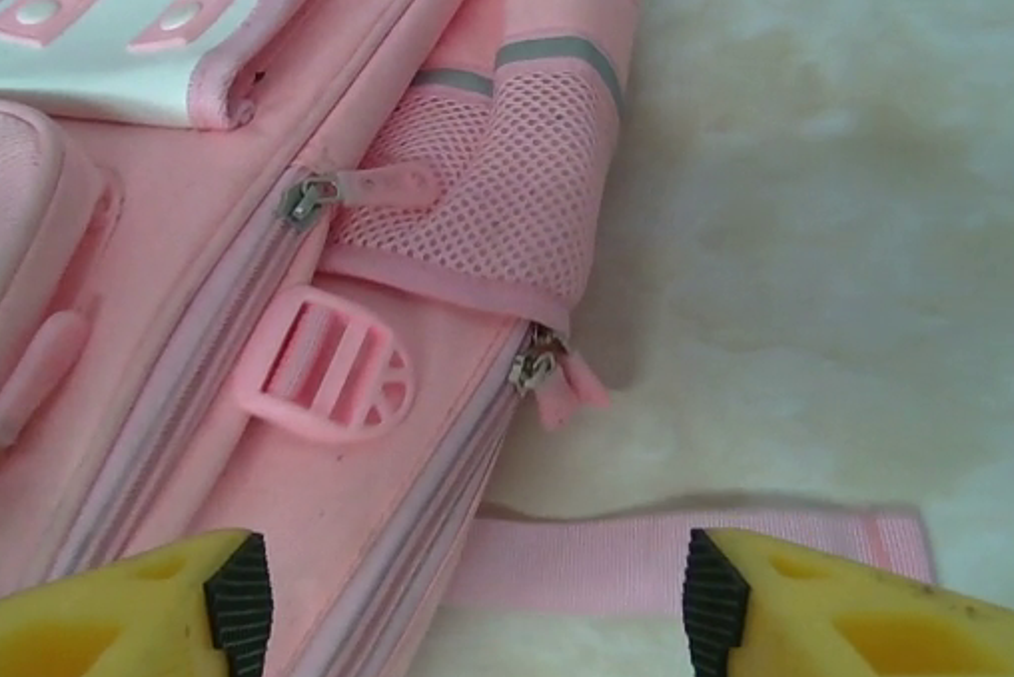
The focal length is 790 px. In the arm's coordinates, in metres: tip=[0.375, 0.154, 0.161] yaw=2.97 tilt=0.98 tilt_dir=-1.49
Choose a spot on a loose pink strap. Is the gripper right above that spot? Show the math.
Loose pink strap: pixel (603, 566)
Where the gripper would land: (666, 634)
Error right in the image ≈ -0.015 m
Error up in the image ≈ 0.019 m
Image right, in the arm's axes = (cos(yaw), sin(yaw)) = (cos(2.97), sin(2.97)) = (-0.985, 0.171)
Image up, in the arm's axes = (-sin(yaw), cos(yaw)) = (-0.171, -0.985)
Move = error right · image right + error up · image up = -0.015 · (-0.985, 0.171) + 0.019 · (-0.171, -0.985) = (0.012, -0.021) m
New position = tip + move = (0.375, 0.154) + (0.012, -0.021) = (0.387, 0.133) m
Length of the move = √(0.012² + (-0.021)²) = 0.024 m
Lined up (within 0.02 m)? 0.024 ≥ 0.02, so no
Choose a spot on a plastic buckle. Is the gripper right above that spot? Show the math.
Plastic buckle: pixel (324, 366)
Where the gripper would land: (666, 634)
Error right in the image ≈ -0.061 m
Error up in the image ≈ 0.055 m
Image right, in the arm's axes = (cos(yaw), sin(yaw)) = (cos(2.97), sin(2.97)) = (-0.985, 0.171)
Image up, in the arm's axes = (-sin(yaw), cos(yaw)) = (-0.171, -0.985)
Move = error right · image right + error up · image up = -0.061 · (-0.985, 0.171) + 0.055 · (-0.171, -0.985) = (0.051, -0.065) m
New position = tip + move = (0.375, 0.154) + (0.051, -0.065) = (0.426, 0.089) m
Length of the move = √(0.051² + (-0.065)²) = 0.083 m
Lined up (within 0.02 m)? 0.083 ≥ 0.02, so no
